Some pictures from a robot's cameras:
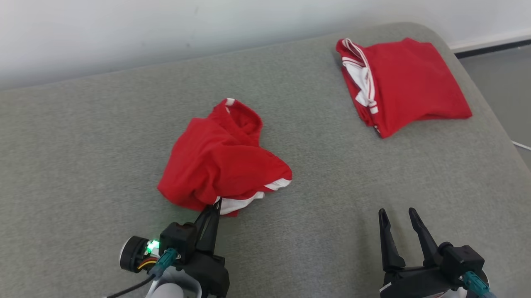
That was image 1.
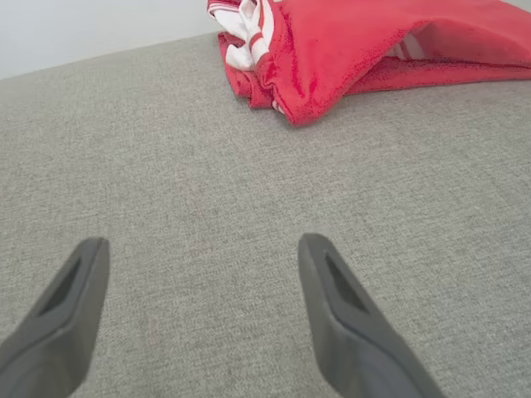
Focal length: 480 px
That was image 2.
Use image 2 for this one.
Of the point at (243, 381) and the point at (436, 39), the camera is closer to the point at (243, 381).
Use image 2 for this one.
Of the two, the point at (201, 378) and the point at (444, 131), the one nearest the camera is the point at (201, 378).
